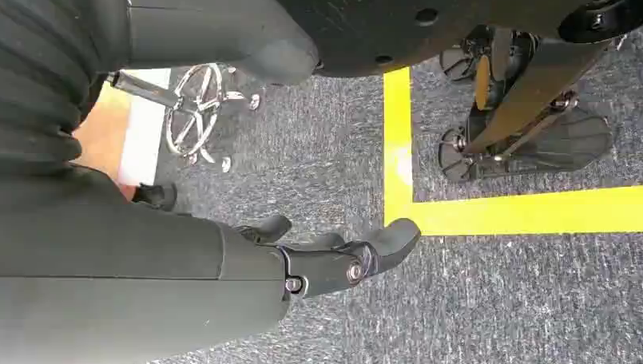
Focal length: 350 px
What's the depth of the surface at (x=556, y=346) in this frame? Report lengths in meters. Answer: 0.489 m, roughly.
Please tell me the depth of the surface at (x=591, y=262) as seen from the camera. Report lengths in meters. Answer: 0.484 m.
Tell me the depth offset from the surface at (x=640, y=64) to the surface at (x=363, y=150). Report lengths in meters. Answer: By about 0.280 m.
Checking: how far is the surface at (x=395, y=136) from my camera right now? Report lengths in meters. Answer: About 0.729 m.
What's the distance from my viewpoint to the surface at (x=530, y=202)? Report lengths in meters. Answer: Close to 0.546 m.
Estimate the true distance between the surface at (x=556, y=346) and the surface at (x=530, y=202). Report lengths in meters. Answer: I'd say 0.213 m.
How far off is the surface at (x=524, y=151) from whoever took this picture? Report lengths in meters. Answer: About 0.547 m from the camera.
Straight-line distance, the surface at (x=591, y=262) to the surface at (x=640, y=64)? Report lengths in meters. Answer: The distance is about 0.297 m.
